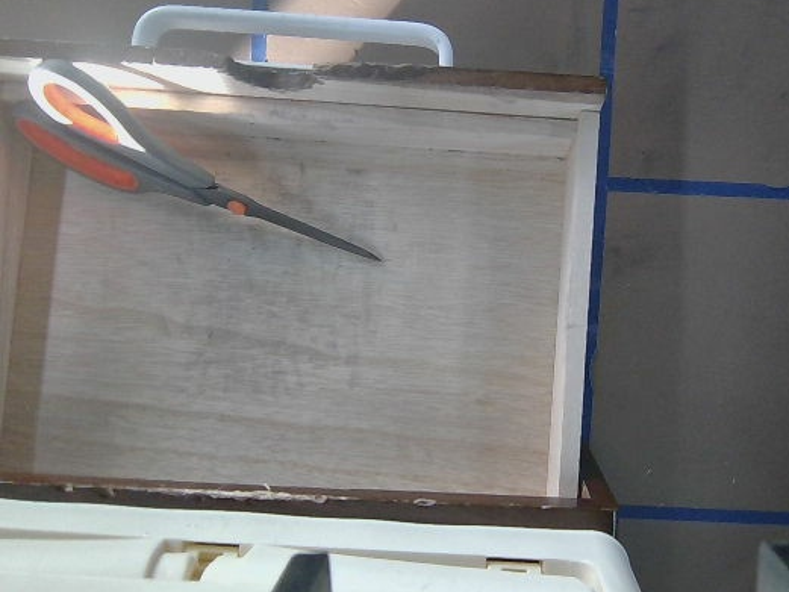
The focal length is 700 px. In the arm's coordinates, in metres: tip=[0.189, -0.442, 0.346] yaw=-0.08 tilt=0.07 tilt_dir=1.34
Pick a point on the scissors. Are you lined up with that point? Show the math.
Scissors: at (76, 121)
Spot straight below the gripper: (509, 399)
Error right in the image: about -0.212 m
Error up in the image: about 0.149 m
Image right, in the arm's axes = (cos(yaw), sin(yaw)) = (cos(-0.08), sin(-0.08)) = (0.997, -0.080)
Image up, in the arm's axes = (-sin(yaw), cos(yaw)) = (0.080, 0.997)
Move = error right * image right + error up * image up = -0.212 * (0.997, -0.080) + 0.149 * (0.080, 0.997) = (-0.199, 0.166) m
New position = tip + move = (0.189, -0.442) + (-0.199, 0.166) = (-0.010, -0.276) m
Length of the move = sqrt((-0.199)^2 + 0.166^2) = 0.259 m
Lined up (within 0.02 m)? 0.259 >= 0.02, so no
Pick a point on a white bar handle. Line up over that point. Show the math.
White bar handle: at (159, 20)
Spot straight below the gripper: (509, 399)
Error right in the image: about -0.175 m
Error up in the image: about 0.203 m
Image right, in the arm's axes = (cos(yaw), sin(yaw)) = (cos(-0.08), sin(-0.08)) = (0.997, -0.080)
Image up, in the arm's axes = (-sin(yaw), cos(yaw)) = (0.080, 0.997)
Move = error right * image right + error up * image up = -0.175 * (0.997, -0.080) + 0.203 * (0.080, 0.997) = (-0.158, 0.216) m
New position = tip + move = (0.189, -0.442) + (-0.158, 0.216) = (0.031, -0.226) m
Length of the move = sqrt((-0.158)^2 + 0.216^2) = 0.268 m
Lined up already (within 0.02 m)? 0.268 >= 0.02, so no
